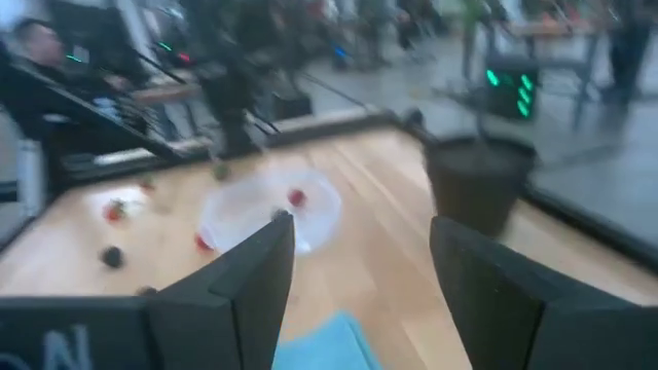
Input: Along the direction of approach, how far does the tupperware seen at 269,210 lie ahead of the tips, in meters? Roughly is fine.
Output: roughly 0.35 meters
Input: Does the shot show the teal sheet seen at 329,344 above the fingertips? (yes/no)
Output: no
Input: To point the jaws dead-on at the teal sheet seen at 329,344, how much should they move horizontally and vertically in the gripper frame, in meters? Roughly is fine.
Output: left by 0.01 meters, down by 0.15 meters
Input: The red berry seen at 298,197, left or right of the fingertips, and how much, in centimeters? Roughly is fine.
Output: left by 6 centimeters
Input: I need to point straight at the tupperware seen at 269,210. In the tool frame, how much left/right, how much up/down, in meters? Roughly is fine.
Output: left by 0.10 meters, down by 0.15 meters
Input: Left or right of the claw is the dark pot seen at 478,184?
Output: right
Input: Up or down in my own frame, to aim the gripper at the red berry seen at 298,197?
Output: down
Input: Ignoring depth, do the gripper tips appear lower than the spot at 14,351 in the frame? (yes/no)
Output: no
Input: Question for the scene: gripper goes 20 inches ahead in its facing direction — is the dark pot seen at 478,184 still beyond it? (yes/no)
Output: no
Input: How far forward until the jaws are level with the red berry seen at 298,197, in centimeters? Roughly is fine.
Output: roughly 36 centimeters
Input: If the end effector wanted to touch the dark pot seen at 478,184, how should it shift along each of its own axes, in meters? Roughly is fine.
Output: right by 0.14 meters, down by 0.06 meters, forward by 0.22 meters
